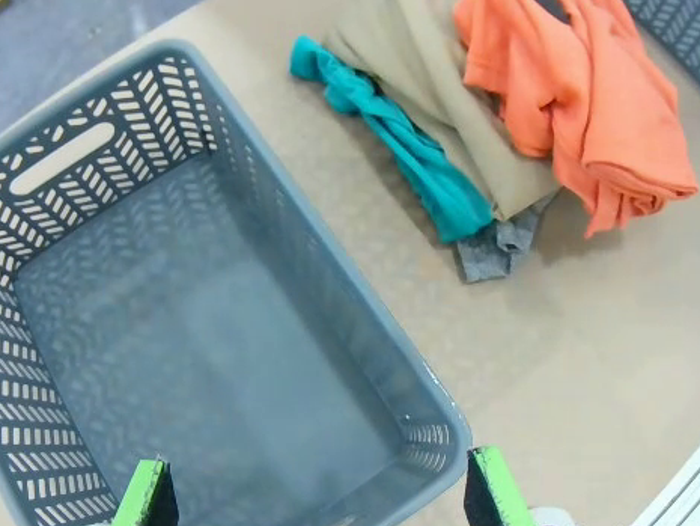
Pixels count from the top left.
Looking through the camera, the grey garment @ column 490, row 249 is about 39.9 centimetres away.
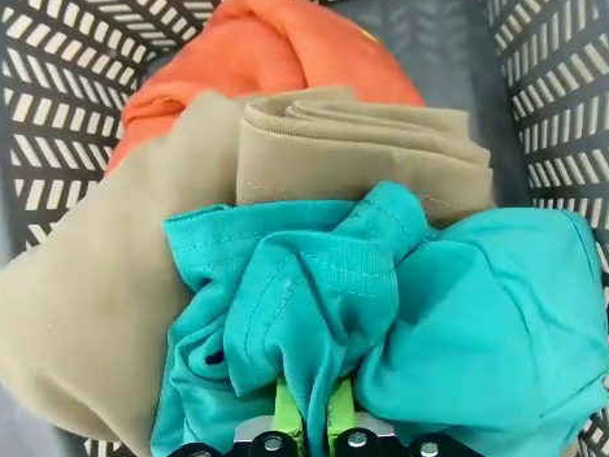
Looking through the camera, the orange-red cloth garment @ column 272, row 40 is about 18.0 centimetres away.
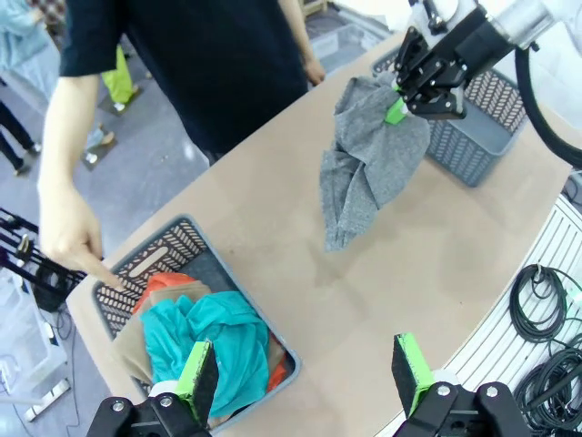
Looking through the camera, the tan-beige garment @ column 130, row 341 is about 41.0 centimetres away.
